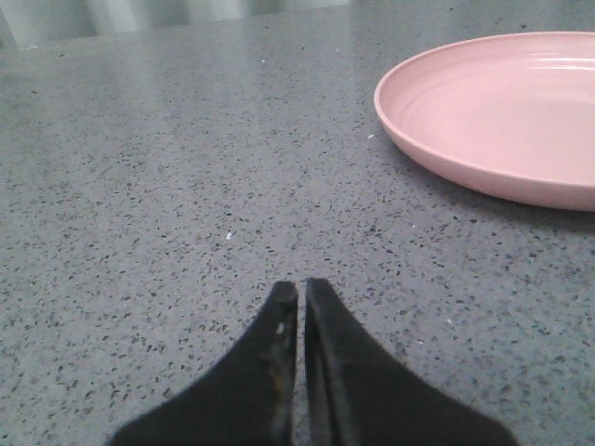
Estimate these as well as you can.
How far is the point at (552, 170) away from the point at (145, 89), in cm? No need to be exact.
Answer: 34 cm
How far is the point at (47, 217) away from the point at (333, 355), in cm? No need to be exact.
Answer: 23 cm
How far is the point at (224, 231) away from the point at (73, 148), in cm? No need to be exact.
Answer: 17 cm
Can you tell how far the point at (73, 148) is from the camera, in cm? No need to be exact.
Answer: 33 cm
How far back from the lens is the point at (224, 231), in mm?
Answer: 226 mm
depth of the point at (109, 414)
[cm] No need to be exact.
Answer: 15 cm
